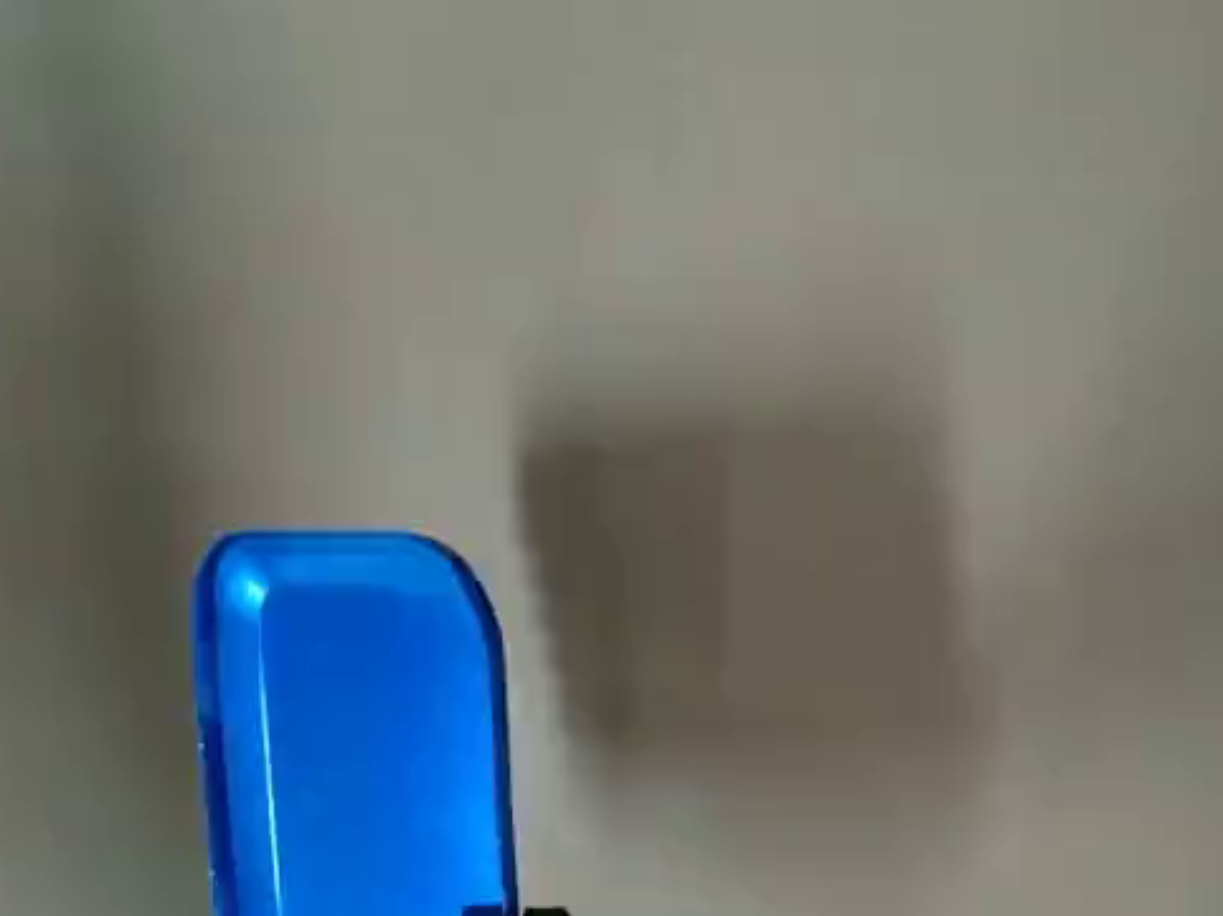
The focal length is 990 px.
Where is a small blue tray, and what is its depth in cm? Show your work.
Pixel: (351, 663)
Edges: (207, 805), (509, 789)
Size in the image = √((509 − 207)² + (805 − 789)²) = 302 px
Real size ≈ 5.2 cm
Distance from the camera = focal length × real size ÷ size in the image = 990 × 5.2 ÷ 302 = 17.0 cm
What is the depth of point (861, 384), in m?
0.18
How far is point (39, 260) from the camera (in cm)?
30.2
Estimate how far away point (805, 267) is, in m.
0.18
